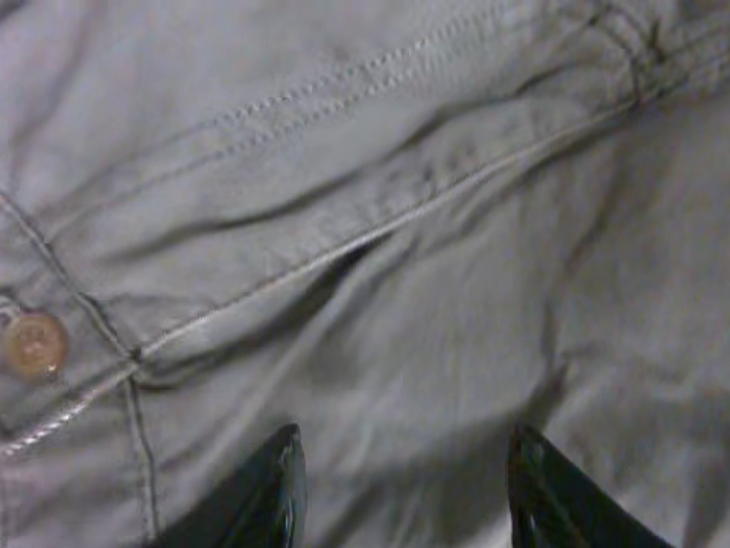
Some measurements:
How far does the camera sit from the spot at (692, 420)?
0.15 metres
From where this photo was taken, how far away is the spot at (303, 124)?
0.15 metres
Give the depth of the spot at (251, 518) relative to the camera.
0.07 metres
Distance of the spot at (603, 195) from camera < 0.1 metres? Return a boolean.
false
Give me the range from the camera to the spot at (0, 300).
0.14 metres
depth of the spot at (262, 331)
0.14 metres
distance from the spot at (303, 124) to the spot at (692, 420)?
0.16 metres
